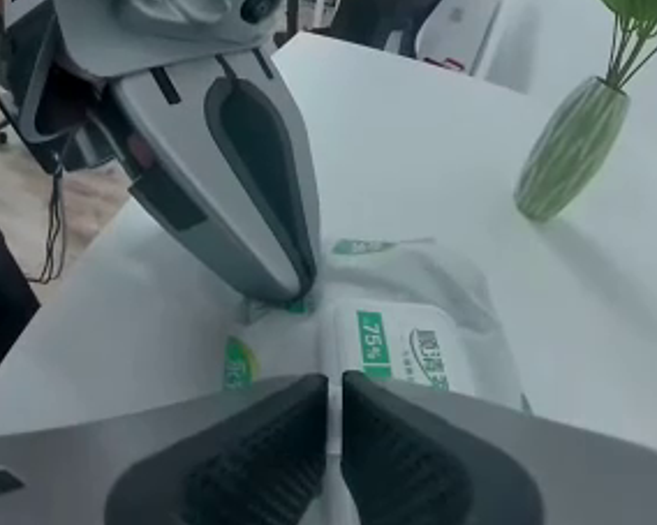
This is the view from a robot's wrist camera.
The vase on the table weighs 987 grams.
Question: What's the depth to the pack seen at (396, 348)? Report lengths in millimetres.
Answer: 143

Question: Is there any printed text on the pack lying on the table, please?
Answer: Yes, there is printed text on the pack.

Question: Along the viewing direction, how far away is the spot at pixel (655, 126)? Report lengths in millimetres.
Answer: 431

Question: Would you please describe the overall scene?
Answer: A white and green pack lies on a white table, with dark gripper fingers at the bottom edge of the view. Another grey and black robotic gripper reaches in from the upper left and touches the pack. A green vase holding a plant stands at the upper right.

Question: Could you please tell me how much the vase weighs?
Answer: The vase weighs 987 grams.

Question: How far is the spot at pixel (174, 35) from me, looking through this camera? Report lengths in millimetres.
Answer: 99

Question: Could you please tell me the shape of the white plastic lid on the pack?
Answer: A rectangle with rounded corners.

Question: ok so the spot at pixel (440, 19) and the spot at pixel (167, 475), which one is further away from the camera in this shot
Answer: spot at pixel (440, 19)

